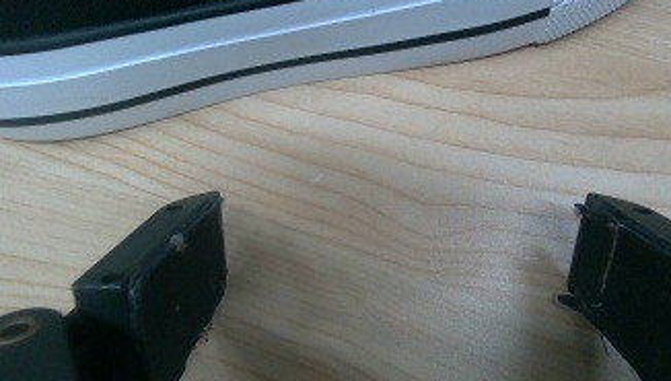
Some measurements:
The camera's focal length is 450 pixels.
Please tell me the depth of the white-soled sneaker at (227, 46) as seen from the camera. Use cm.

about 10.9 cm

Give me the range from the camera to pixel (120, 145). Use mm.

about 123 mm

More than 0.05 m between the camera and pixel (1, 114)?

yep

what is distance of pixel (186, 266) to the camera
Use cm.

about 7.4 cm

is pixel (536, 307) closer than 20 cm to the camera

yep

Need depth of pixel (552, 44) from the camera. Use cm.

about 13.5 cm

